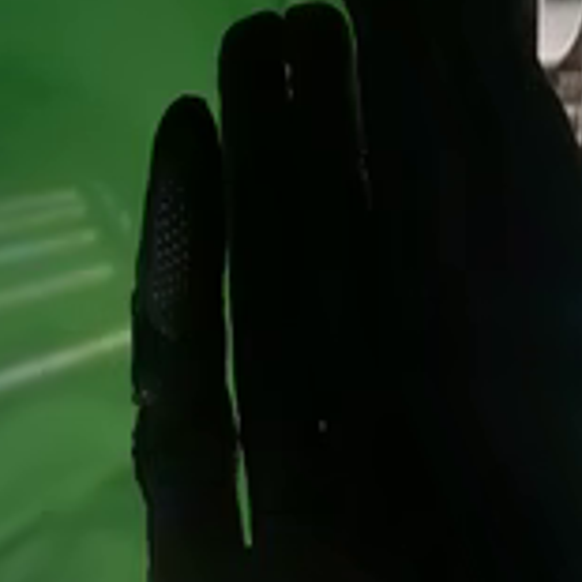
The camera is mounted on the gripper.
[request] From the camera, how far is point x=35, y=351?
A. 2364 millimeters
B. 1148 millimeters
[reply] B.
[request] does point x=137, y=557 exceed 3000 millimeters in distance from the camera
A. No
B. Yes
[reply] A.
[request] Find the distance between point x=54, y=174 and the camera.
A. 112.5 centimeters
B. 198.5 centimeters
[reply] A.
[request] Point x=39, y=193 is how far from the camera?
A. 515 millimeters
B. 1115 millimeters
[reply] B.
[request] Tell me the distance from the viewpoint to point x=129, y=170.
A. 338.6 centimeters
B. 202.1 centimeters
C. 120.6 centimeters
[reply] C.
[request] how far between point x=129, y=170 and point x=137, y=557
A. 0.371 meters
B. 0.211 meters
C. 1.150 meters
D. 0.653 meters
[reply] D.
